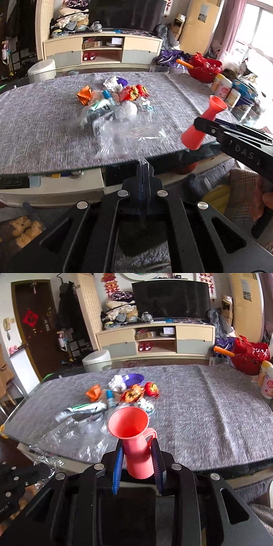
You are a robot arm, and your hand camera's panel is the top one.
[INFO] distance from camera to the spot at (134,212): 6.7 centimetres.
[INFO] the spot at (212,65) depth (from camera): 56.6 centimetres.
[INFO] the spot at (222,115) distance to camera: 40.1 centimetres.
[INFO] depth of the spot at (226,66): 59.3 centimetres.
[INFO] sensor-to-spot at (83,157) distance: 22.1 centimetres.
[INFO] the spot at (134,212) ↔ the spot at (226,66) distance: 91.9 centimetres.
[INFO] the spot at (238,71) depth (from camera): 52.9 centimetres.
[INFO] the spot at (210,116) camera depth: 14.9 centimetres.
